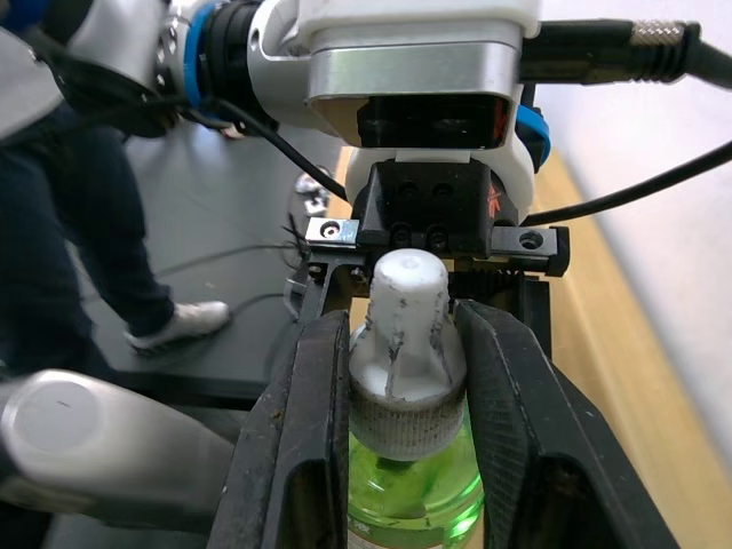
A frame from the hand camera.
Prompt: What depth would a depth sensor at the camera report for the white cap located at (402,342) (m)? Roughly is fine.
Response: 0.09 m

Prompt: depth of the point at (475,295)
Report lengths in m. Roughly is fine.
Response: 0.13 m

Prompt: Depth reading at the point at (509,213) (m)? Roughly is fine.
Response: 0.14 m

